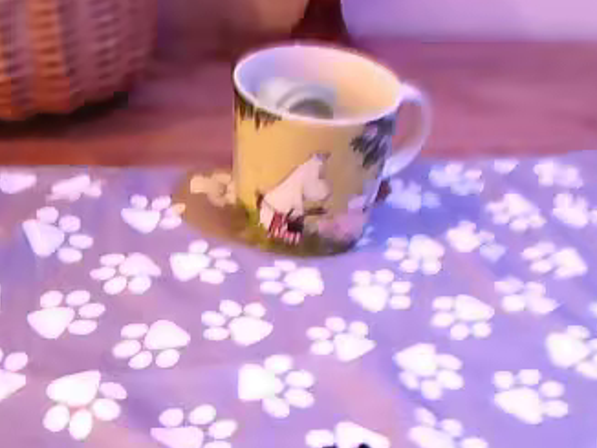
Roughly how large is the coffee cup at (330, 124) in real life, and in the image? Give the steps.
Actual size ≈ 10.2 cm
Edges: (328, 241), (332, 47)
Apparent size = √((332 - 328)² + (241 - 47)²) = 194 px
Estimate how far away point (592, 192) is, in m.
0.499
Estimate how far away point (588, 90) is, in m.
0.630
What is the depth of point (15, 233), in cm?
40.0
